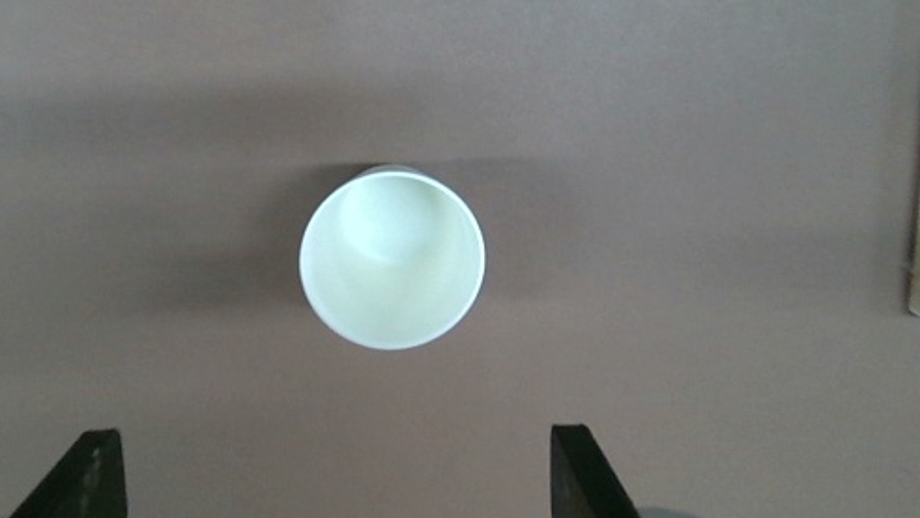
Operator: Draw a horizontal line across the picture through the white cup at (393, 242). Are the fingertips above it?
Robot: No.
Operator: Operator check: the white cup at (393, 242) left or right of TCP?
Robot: Should be right.
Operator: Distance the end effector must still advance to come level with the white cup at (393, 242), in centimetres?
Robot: Roughly 21.4 centimetres ahead of the tips.
